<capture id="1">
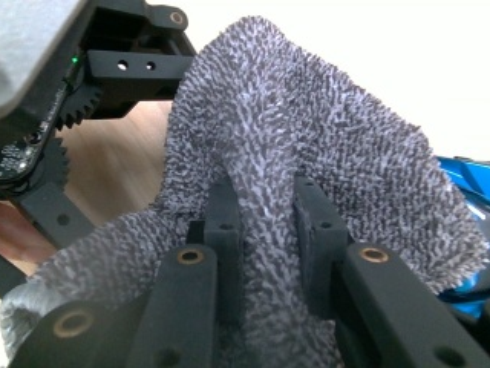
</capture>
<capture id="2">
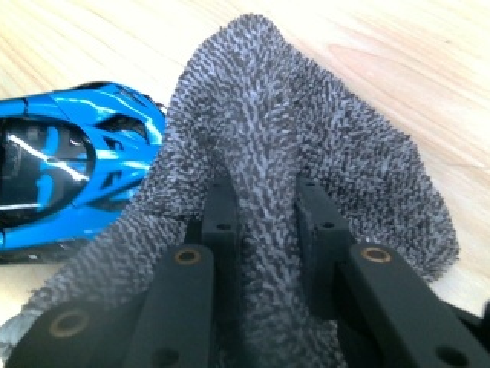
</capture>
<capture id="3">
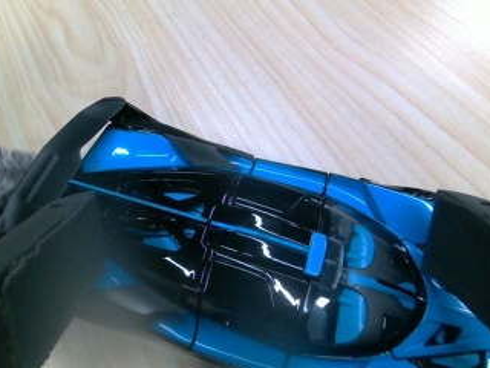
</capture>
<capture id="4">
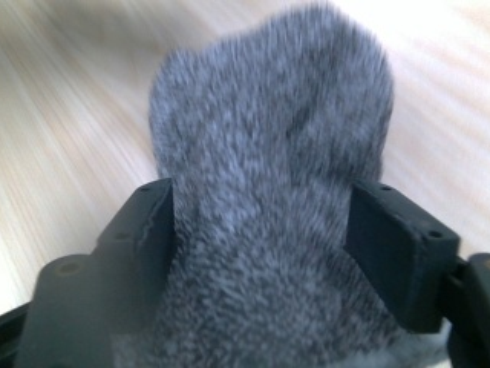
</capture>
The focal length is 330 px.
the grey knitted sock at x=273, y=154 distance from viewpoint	14 cm
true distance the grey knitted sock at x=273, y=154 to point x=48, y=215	10 cm
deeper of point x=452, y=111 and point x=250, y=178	point x=452, y=111
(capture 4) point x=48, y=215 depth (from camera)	15 cm
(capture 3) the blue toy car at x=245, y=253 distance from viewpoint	9 cm
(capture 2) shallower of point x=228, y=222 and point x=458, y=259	point x=228, y=222
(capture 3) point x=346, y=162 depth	14 cm
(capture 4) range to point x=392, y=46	18 cm
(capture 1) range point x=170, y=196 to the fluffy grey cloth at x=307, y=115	5 cm
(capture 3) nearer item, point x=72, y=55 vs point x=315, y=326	point x=315, y=326
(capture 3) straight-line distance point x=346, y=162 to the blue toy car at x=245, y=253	7 cm
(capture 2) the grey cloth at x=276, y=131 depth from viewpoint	8 cm
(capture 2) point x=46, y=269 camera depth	13 cm
